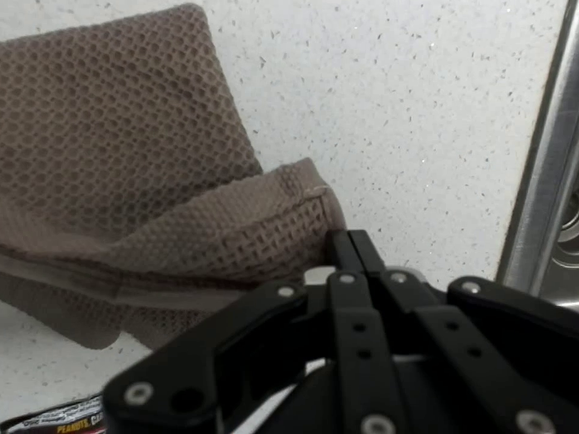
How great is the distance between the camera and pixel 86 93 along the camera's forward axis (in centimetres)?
18.4

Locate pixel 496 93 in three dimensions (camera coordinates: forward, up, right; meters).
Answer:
(0.290, 0.080, 0.133)

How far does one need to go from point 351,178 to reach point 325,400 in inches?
8.44

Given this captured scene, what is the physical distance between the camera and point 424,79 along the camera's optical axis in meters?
0.274

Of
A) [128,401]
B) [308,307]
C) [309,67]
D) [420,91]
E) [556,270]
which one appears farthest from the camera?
[556,270]

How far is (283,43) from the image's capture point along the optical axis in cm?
24.4

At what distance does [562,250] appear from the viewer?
0.552 meters

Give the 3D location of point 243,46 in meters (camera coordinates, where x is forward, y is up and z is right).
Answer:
(0.239, 0.093, -0.025)

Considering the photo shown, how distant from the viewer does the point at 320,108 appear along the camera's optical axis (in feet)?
0.864

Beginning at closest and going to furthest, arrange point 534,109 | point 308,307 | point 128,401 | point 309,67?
1. point 128,401
2. point 308,307
3. point 309,67
4. point 534,109

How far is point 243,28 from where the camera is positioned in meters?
0.236

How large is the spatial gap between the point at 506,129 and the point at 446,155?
0.147 feet

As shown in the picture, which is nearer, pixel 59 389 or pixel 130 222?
pixel 130 222

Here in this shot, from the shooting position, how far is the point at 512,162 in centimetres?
31.3

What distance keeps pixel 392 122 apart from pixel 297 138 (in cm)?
6.2

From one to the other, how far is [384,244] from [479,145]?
0.299ft

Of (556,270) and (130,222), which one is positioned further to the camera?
(556,270)

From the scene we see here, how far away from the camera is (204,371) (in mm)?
89

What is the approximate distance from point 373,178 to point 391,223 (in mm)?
37

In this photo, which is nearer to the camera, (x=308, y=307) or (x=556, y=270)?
(x=308, y=307)

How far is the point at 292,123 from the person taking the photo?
0.861 ft

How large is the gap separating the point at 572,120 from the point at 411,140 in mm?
120

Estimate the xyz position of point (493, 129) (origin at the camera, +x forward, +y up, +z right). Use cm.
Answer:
(29.9, 5.8, 13.5)
